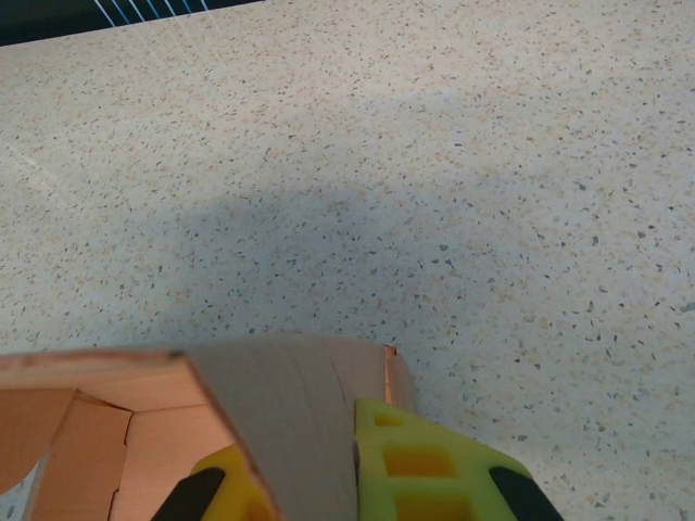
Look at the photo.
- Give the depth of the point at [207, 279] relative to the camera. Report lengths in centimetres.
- It's 24.9 cm away.
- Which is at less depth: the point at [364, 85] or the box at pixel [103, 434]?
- The box at pixel [103, 434], I think.
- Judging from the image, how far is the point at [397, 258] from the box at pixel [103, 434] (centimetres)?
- About 15.9 cm apart.
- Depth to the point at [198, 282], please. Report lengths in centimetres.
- 24.9 cm.
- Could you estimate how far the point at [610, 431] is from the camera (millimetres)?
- About 167 mm from the camera.
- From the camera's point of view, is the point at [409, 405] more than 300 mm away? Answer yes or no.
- No
